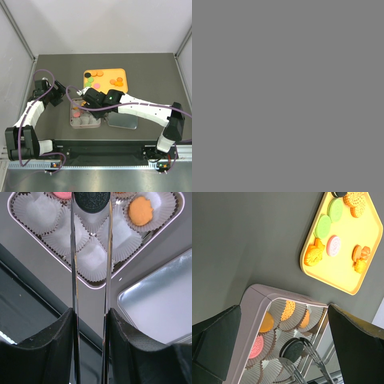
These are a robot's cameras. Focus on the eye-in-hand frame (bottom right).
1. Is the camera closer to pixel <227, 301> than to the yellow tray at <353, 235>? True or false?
True.
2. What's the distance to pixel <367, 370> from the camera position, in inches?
3.0 in.
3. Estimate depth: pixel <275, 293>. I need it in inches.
8.8 in.
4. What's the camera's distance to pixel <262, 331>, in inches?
9.1 in.
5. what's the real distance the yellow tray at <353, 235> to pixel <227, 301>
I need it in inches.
13.2 in.
